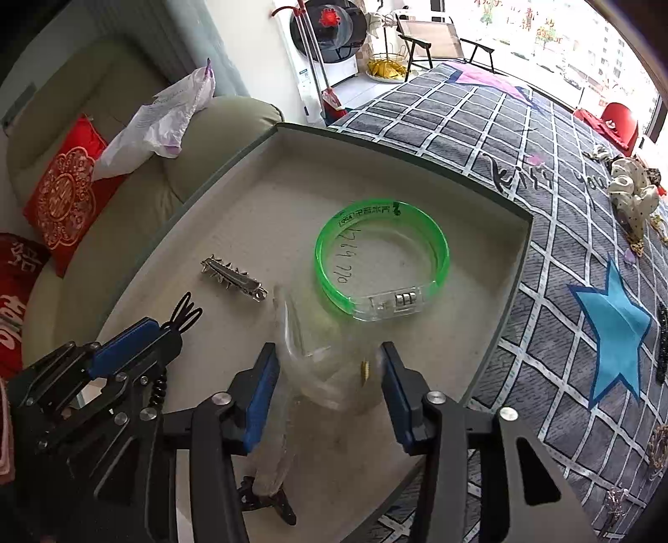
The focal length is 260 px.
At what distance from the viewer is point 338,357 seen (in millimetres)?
109

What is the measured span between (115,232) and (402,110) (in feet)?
1.788

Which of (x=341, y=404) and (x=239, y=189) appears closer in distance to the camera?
(x=341, y=404)

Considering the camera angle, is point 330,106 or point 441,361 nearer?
point 441,361

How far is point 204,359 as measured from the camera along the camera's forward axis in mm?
143

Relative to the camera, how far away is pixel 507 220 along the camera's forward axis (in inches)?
4.74

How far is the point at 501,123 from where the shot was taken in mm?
197

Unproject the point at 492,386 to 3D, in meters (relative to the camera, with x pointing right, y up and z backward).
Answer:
(0.089, -0.054, -0.109)

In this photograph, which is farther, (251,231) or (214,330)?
(251,231)

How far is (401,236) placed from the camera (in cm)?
15.3

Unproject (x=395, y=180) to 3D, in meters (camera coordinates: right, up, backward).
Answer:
(0.046, 0.070, -0.157)

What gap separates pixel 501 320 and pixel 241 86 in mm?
883

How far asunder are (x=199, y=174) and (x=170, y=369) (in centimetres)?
34.1

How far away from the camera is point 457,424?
0.062 m

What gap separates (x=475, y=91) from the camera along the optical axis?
23.6 centimetres

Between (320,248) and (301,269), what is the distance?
0.021 metres

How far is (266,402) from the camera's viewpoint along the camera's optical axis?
0.087m

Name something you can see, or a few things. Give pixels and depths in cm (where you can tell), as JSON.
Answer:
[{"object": "grey checked cloth", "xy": [543, 209]}, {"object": "green bangle", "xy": [375, 255]}, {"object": "silver star hair clip", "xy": [234, 278], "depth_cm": 15.7}, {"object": "shallow beige tray", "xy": [266, 184], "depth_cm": 19.6}, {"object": "white scrunchie", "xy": [630, 199]}]
